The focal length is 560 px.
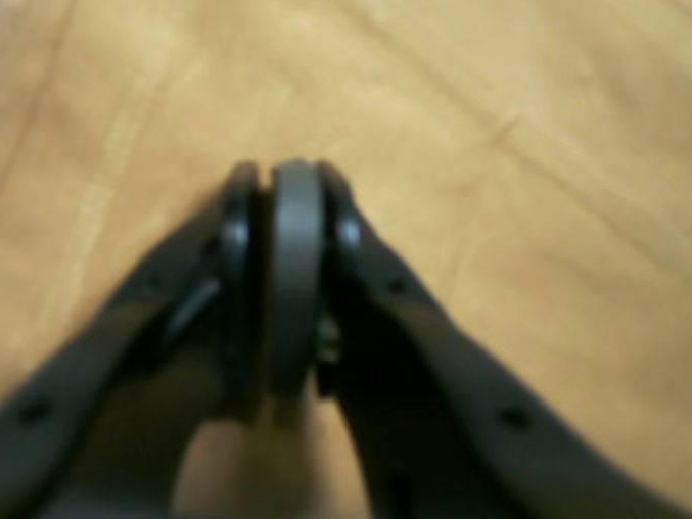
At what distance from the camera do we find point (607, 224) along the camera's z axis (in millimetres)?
179

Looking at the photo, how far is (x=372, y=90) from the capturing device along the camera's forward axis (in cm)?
14.6

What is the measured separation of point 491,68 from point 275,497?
0.128m

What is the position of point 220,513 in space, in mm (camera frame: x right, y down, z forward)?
(-27, 55, 119)

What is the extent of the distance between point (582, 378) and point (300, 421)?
0.097 metres

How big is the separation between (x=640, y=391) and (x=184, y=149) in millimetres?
158

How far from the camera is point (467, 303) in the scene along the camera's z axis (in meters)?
0.158

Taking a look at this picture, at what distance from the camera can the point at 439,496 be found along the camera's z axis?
70mm

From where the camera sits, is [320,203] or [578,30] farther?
[578,30]

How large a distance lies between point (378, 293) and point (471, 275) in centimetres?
7.8

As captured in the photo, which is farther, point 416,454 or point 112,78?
point 112,78

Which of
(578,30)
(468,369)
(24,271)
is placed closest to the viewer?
(468,369)

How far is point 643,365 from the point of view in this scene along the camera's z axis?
18.8 cm

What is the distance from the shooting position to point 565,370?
175 mm

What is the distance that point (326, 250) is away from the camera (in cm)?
9.9

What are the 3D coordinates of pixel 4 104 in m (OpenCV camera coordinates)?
(-0.068, -0.031, 0.102)

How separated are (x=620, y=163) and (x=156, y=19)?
147mm

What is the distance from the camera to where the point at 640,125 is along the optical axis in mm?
192

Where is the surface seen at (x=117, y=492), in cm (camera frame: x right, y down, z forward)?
(-2.6, 2.7, 6.2)

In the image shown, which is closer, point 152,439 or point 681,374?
point 152,439

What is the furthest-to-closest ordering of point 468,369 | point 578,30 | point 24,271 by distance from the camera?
point 578,30 → point 24,271 → point 468,369

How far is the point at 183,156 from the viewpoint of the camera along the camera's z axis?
12.3 cm

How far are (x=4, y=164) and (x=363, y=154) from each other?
84 mm
